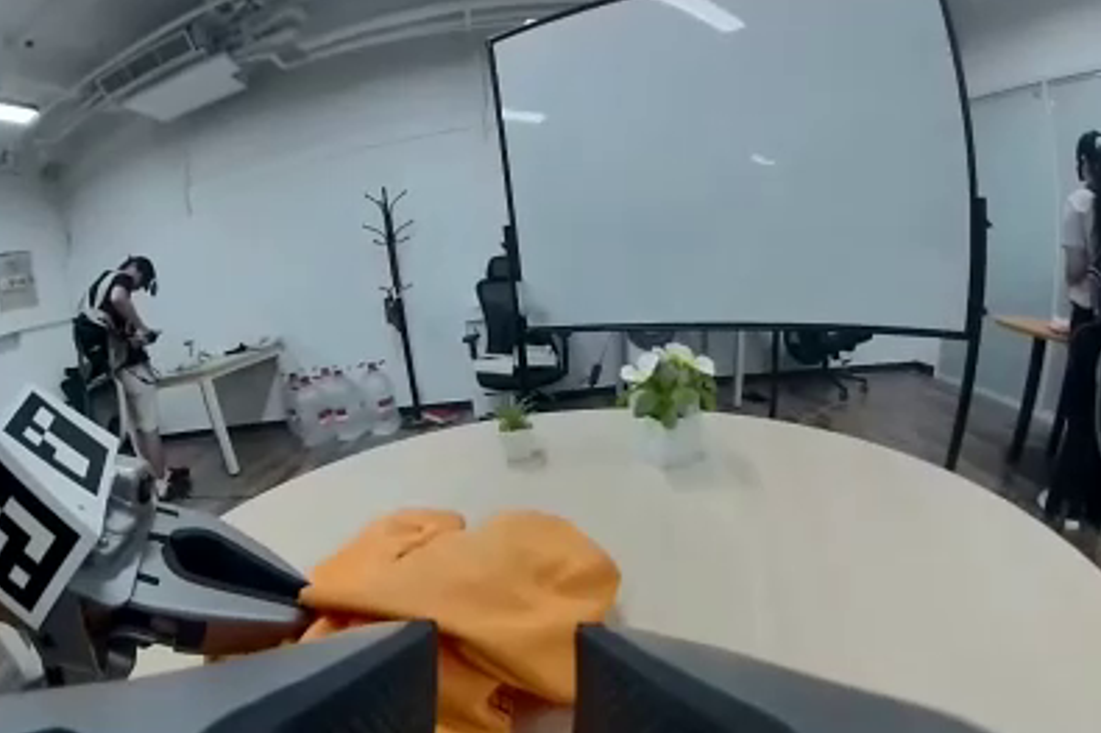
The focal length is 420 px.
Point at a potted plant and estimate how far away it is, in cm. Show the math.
Position in the image: (670, 388)
Edge pixels: (667, 346), (667, 464)
Apparent span = 464 - 346 = 118 px
Actual span ≈ 14.1 cm
Distance = focal length * actual span / apparent span = 420 * 14.1 / 118 = 50.2 cm
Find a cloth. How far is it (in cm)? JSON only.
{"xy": [508, 589], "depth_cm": 20.6}
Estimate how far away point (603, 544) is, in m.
0.392
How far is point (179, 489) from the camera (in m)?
2.416
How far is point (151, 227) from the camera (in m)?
2.911
